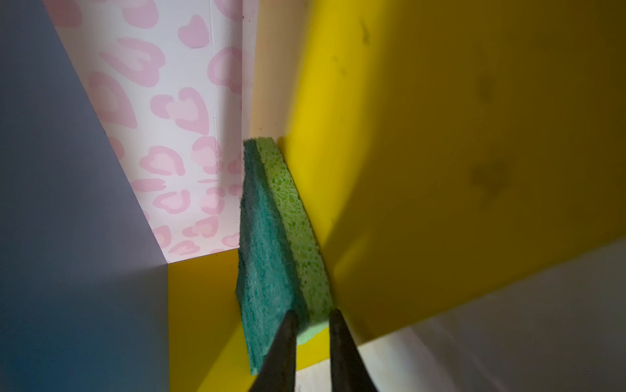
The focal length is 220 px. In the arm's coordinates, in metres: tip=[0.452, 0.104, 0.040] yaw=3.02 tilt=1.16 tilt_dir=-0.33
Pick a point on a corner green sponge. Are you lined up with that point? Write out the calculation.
Corner green sponge: at (281, 278)
Spot straight below the gripper: (313, 320)
Error right in the picture: about -0.029 m
Error up in the picture: about 0.004 m
Picture right, in the arm's axes = (cos(yaw), sin(yaw)) = (cos(3.02), sin(3.02)) = (-0.993, 0.121)
Picture up, in the arm's axes = (-sin(yaw), cos(yaw)) = (-0.121, -0.993)
Move = error right * picture right + error up * picture up = -0.029 * (-0.993, 0.121) + 0.004 * (-0.121, -0.993) = (0.028, -0.007) m
Target = tip + move = (0.452, 0.104) + (0.028, -0.007) = (0.480, 0.097) m
Length of the move = sqrt(0.028^2 + (-0.007)^2) = 0.029 m
Lined up (within 0.02 m)? 0.029 >= 0.02, so no
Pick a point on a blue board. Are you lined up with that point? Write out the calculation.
Blue board: at (83, 267)
Spot straight below the gripper: (313, 320)
Error right in the picture: about -0.088 m
Error up in the picture: about 0.002 m
Picture right, in the arm's axes = (cos(yaw), sin(yaw)) = (cos(3.02), sin(3.02)) = (-0.993, 0.121)
Picture up, in the arm's axes = (-sin(yaw), cos(yaw)) = (-0.121, -0.993)
Move = error right * picture right + error up * picture up = -0.088 * (-0.993, 0.121) + 0.002 * (-0.121, -0.993) = (0.087, -0.013) m
Target = tip + move = (0.452, 0.104) + (0.087, -0.013) = (0.539, 0.091) m
Length of the move = sqrt(0.087^2 + (-0.013)^2) = 0.088 m
Lined up (within 0.02 m)? 0.088 >= 0.02, so no
